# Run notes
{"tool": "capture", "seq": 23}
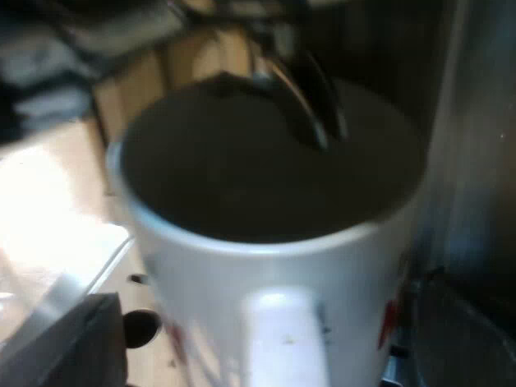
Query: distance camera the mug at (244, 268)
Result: around 10.9 cm
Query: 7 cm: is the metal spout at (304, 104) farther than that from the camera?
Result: yes
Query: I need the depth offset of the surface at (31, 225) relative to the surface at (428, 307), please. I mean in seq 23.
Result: around 23.2 cm
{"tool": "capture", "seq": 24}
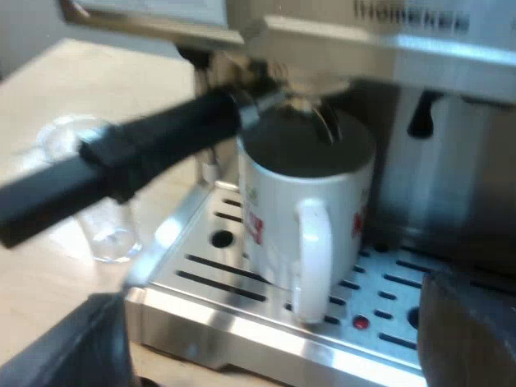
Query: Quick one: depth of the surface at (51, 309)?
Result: around 39.3 cm
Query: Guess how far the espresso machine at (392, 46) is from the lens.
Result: around 18.2 cm
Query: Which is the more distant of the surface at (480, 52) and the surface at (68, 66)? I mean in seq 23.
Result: the surface at (480, 52)
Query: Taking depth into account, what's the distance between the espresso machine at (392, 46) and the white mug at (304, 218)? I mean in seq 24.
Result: around 10.8 cm
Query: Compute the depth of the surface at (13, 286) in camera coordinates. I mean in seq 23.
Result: around 26.7 cm
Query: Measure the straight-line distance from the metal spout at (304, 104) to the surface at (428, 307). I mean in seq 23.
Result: around 5.2 cm
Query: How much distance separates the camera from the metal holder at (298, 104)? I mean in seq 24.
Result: around 26.9 cm
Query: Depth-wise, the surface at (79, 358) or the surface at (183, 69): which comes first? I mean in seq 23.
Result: the surface at (79, 358)
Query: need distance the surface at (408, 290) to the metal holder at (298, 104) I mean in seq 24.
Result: around 15.0 cm
